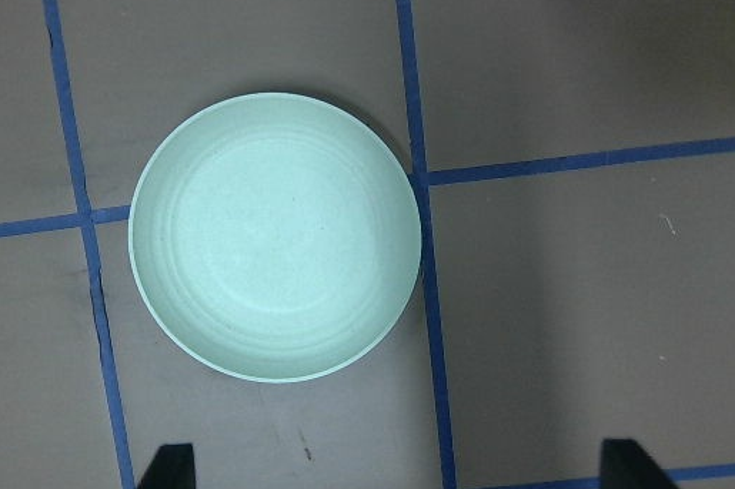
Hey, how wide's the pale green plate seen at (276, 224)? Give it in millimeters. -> I'd estimate 201 mm.
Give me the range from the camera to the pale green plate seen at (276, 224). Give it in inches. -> Estimated at 18.7 in.
